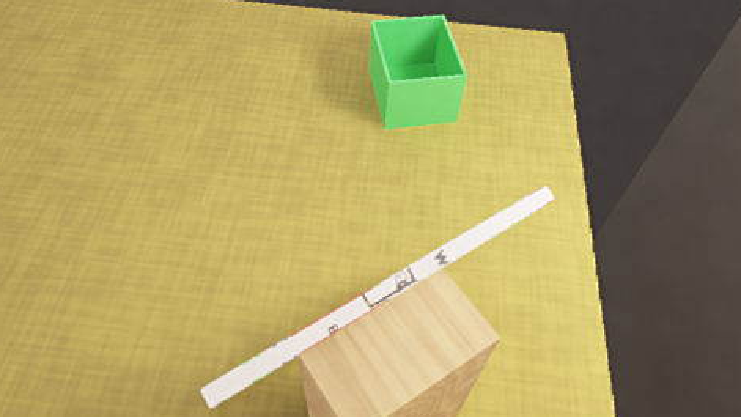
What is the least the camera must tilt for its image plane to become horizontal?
35°
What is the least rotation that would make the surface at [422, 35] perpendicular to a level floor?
0°
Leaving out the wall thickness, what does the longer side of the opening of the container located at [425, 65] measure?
6.8 cm
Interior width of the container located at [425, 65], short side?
5.6 cm
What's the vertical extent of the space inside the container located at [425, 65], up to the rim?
4.7 cm
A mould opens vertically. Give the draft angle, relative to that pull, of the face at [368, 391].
90°
